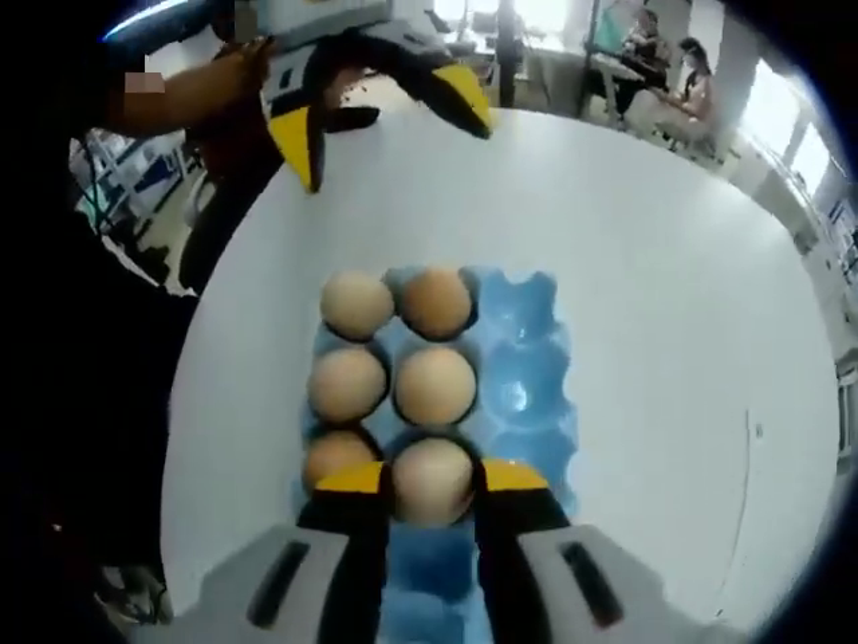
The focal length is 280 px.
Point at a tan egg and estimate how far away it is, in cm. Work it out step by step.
Position in the image: (436, 381)
Edges: (396, 387), (475, 387)
Apparent span = 475 - 396 = 79 px
True span ≈ 3.7 cm
Depth = focal length × true span / apparent span = 280 × 3.7 / 79 = 13.1 cm
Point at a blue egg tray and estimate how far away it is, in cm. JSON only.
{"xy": [523, 419], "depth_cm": 13.4}
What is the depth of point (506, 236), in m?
0.218
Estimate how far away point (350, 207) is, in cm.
25.4
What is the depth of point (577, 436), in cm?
11.9
